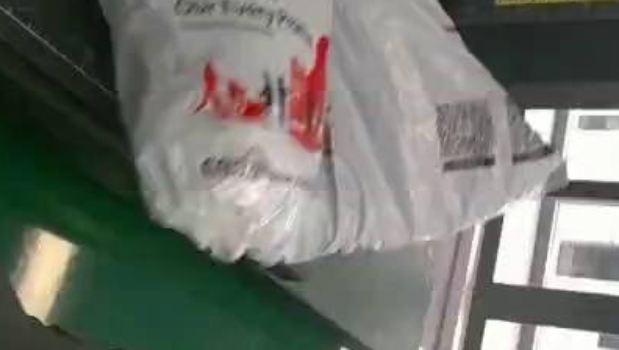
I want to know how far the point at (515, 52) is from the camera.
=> Maybe 0.492 m.
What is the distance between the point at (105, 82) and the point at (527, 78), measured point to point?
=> ~0.283 m
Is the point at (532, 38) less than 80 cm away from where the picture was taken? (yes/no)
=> Yes.
